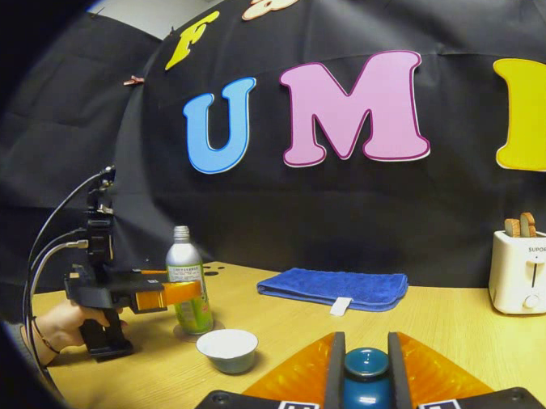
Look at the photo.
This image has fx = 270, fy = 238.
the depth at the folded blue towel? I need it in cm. Its depth is about 59.8 centimetres.
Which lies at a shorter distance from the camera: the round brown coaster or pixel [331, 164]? There isn't a round brown coaster in this view.
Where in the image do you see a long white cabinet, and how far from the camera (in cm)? I don't see the long white cabinet anywhere in the frame.
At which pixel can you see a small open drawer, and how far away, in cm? I'd need a view that shows the small open drawer, and this one doesn't.
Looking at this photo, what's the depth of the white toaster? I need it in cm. I'd say 25.1 centimetres.
